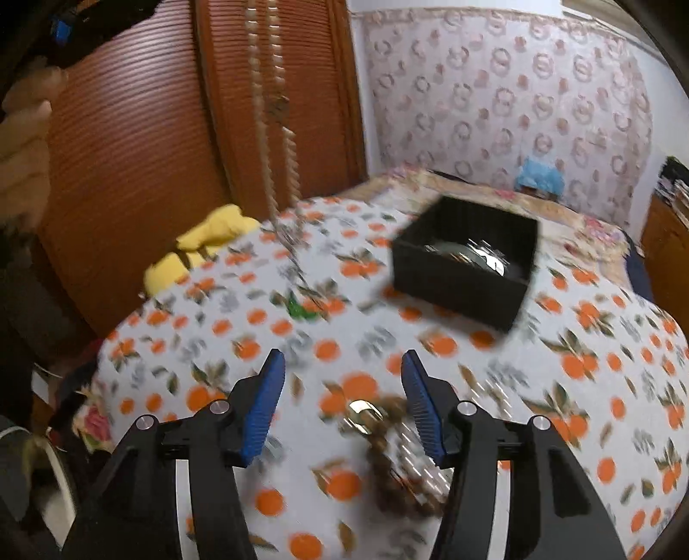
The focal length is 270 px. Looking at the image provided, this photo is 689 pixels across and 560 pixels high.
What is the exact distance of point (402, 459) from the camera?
0.139m

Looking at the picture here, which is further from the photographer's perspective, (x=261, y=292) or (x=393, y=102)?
(x=393, y=102)

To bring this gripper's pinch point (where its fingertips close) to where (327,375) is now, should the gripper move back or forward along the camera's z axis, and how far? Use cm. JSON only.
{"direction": "forward", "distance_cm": 6.8}

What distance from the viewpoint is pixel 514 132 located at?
1354 millimetres

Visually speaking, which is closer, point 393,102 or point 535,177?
point 535,177

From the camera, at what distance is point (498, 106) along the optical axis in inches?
51.28

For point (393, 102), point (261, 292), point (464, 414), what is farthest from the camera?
point (393, 102)

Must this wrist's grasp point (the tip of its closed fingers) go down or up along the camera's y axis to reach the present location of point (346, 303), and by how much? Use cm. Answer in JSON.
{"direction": "up", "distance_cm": 2.4}

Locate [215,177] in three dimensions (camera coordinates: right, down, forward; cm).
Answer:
(-45.4, -40.1, 80.3)

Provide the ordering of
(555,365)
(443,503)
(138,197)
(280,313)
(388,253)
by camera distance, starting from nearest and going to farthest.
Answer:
1. (443,503)
2. (555,365)
3. (280,313)
4. (388,253)
5. (138,197)

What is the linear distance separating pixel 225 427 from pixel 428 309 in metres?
0.204

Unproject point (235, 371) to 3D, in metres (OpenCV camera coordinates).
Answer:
(-0.093, 0.070, 0.209)

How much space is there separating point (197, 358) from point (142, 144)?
76.6 centimetres

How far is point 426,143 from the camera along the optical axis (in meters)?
1.837

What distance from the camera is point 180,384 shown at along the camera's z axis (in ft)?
0.662

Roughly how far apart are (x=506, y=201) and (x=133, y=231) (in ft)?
5.008

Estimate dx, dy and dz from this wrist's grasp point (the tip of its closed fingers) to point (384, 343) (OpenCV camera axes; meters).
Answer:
(0.033, 0.007, 0.083)

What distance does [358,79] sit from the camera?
168.8 cm

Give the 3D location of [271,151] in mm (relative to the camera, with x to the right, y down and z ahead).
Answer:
(-281, -541, 908)

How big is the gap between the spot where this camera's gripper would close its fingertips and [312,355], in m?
0.090

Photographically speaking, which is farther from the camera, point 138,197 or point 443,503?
point 138,197

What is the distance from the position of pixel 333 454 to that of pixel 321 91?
1315mm

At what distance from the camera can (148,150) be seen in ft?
1.863

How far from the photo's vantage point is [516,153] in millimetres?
1438

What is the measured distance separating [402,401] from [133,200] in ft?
2.882

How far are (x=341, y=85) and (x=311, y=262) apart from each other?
121.2 centimetres

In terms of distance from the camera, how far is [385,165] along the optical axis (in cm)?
218.4
